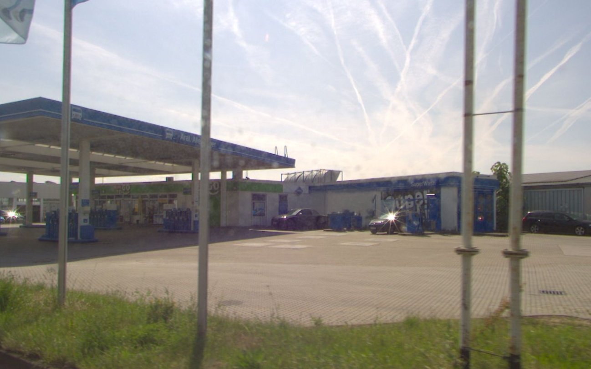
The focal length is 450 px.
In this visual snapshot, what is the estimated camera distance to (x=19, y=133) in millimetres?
21236

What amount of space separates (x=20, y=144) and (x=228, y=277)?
20259 mm

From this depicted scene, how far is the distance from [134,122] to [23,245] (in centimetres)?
738

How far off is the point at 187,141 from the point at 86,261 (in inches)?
418

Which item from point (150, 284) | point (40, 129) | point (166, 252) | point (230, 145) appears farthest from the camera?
point (230, 145)

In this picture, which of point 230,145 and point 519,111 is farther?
point 230,145

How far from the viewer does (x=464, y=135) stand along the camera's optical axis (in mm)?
3433

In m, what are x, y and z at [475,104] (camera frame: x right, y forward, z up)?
(1.41, 3.61, 0.60)

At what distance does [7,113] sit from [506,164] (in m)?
33.4

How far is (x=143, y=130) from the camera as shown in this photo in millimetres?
21253

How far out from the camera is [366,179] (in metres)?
36.2

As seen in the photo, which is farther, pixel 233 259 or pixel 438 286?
pixel 233 259

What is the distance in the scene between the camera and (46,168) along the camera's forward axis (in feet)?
123

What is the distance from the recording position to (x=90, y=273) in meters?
11.2

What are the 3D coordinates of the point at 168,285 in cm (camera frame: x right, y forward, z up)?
(-279, 964, -212)

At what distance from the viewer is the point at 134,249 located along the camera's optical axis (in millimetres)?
18465

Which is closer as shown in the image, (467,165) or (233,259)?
(467,165)

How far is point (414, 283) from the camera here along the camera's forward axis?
1096cm

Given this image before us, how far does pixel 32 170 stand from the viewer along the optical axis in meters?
38.7

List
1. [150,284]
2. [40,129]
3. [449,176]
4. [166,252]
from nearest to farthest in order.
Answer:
[150,284] < [166,252] < [40,129] < [449,176]

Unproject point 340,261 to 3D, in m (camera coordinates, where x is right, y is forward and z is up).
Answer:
(1.51, 14.90, -2.48)

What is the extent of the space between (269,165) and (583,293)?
2590 cm

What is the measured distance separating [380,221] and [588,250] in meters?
11.3
